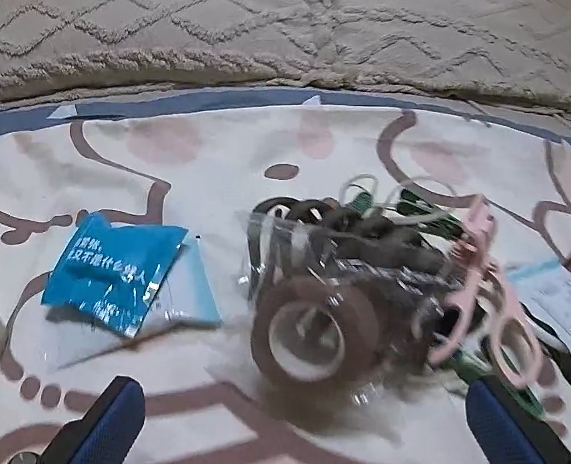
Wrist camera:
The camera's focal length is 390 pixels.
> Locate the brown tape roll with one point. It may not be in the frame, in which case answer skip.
(x=316, y=334)
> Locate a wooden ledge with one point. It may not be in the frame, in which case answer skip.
skip
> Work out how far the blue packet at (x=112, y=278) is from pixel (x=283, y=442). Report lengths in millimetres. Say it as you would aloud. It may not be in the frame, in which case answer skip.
one hundred ten millimetres
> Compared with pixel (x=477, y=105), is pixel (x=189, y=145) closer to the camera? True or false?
true
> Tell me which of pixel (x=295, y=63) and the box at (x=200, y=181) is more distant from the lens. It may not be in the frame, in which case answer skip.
skip
